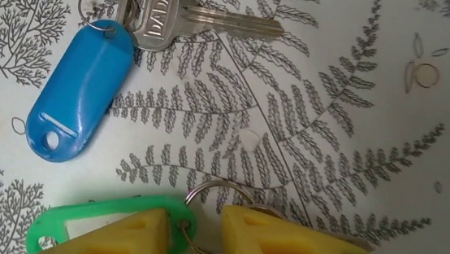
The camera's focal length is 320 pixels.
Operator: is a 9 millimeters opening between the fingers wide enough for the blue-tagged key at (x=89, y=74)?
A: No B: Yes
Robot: A
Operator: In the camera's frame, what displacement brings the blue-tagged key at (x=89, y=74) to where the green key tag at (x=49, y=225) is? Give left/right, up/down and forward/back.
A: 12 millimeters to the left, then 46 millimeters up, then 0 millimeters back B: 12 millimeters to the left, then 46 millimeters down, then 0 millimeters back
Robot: B
